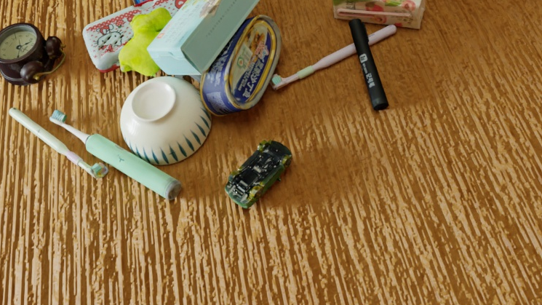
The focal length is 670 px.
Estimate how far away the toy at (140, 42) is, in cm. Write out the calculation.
Edge pixels: (160, 7), (144, 75)
True size across the view ~ 9.4 cm
Size in the image = sqrt((160 - 144)**2 + (75 - 7)**2) = 70 px
Distance from the camera = focal length * true size / size in the image = 670 * 9.4 / 70 = 90.0 cm
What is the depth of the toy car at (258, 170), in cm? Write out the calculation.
Edge pixels: (285, 146), (232, 200)
True size across the view ~ 9.0 cm
Size in the image = sqrt((285 - 232)**2 + (200 - 146)**2) = 76 px
Distance from the camera = focal length * true size / size in the image = 670 * 9.0 / 76 = 79.3 cm
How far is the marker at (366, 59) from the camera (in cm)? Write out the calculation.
Edge pixels: (354, 18), (381, 109)
True size across the view ~ 12.3 cm
Size in the image = sqrt((381 - 354)**2 + (109 - 18)**2) = 95 px
Distance from the camera = focal length * true size / size in the image = 670 * 12.3 / 95 = 86.7 cm
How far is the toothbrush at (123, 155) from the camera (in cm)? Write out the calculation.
Edge pixels: (50, 116), (179, 193)
True size across the view ~ 19.2 cm
Size in the image = sqrt((179 - 50)**2 + (193 - 116)**2) = 150 px
Distance from the camera = focal length * true size / size in the image = 670 * 19.2 / 150 = 85.8 cm
